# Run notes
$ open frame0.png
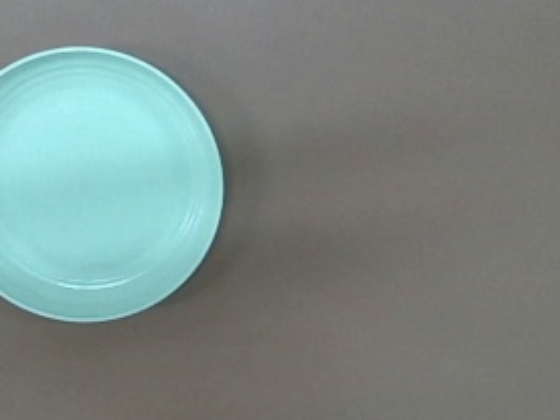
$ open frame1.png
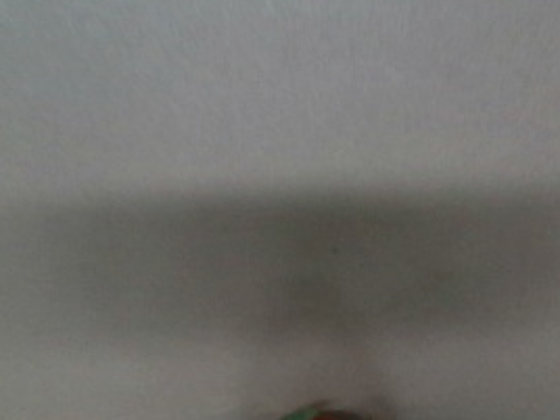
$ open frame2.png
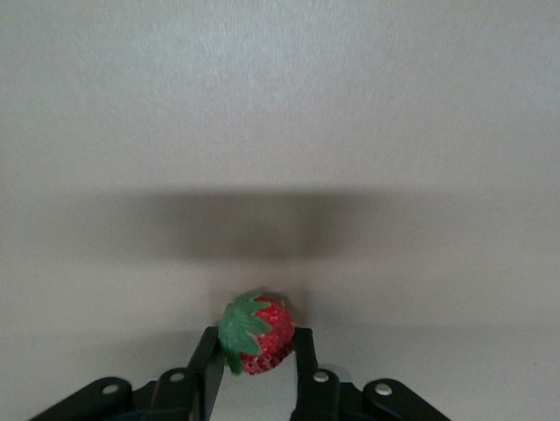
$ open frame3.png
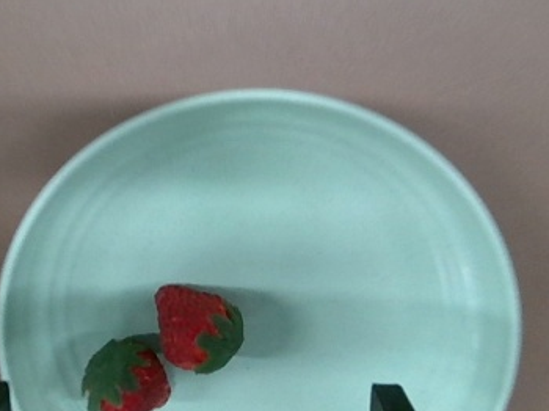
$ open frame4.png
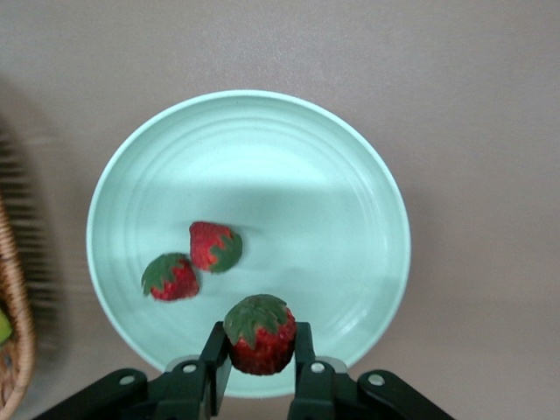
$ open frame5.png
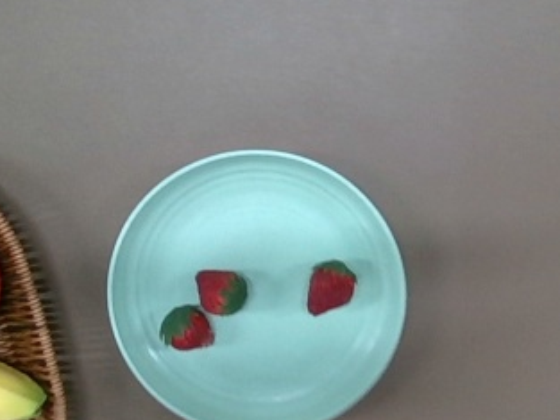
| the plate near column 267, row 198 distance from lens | 474 mm |
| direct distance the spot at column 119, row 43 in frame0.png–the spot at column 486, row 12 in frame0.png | 258 mm |
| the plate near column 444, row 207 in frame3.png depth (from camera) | 232 mm |
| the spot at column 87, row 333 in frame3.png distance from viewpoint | 250 mm |
